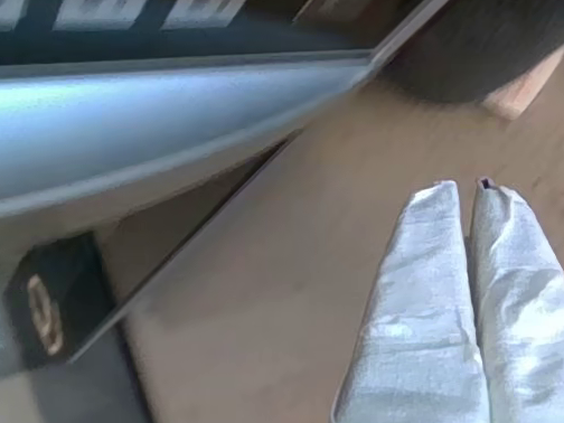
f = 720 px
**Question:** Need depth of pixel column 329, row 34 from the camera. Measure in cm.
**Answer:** 15.9 centimeters.

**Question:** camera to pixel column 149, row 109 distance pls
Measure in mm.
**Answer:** 145 millimeters.

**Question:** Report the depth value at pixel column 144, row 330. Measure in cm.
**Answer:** 42.7 centimeters.

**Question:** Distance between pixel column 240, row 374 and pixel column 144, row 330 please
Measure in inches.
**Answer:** 3.9 inches.

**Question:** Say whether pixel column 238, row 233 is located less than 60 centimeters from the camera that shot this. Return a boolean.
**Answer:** True

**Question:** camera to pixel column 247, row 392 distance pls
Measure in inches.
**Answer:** 13.6 inches.

